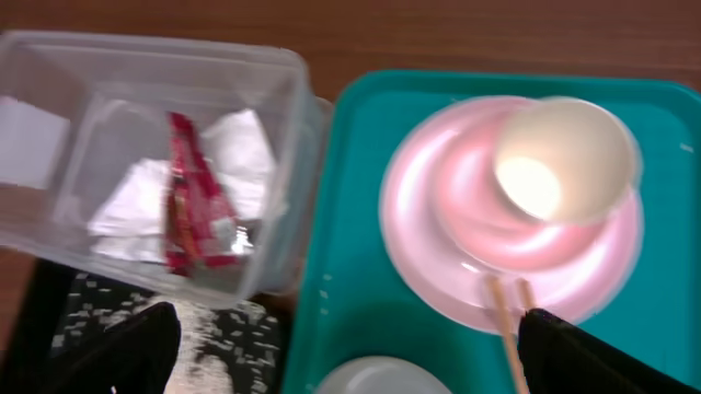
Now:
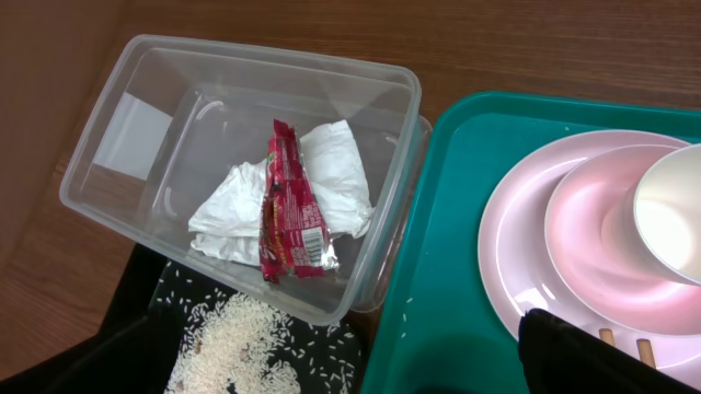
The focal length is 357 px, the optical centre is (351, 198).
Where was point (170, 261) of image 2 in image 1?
[81, 272]
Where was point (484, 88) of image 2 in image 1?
[381, 68]
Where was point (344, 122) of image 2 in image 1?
[249, 110]
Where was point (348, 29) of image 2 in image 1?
[250, 19]
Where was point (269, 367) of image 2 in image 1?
[197, 363]
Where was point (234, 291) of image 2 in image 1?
[151, 292]
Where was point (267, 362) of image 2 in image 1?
[195, 359]
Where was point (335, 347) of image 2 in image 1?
[262, 333]
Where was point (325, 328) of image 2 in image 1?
[247, 316]
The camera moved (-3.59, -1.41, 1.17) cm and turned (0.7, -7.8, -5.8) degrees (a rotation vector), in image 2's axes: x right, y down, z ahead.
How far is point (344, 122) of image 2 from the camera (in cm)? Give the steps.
In image 1: (249, 110)
Lens distortion: small
With the camera's turn undone = (249, 110) rotated by (-0.7, 7.8, 5.8) degrees = (309, 110)
Parallax in x = 309 − 344 = -35 px
Pixels from centre = 309 − 351 = -42 px
Depth = (focal length × move right − pixels from centre × move ahead) ÷ parallax = (357 × (-3.59) − (-42) × 1.17) ÷ (-35) = (-1281.63 − (-49.14)) ÷ (-35) = -1232.49 ÷ (-35) = 35.2 cm
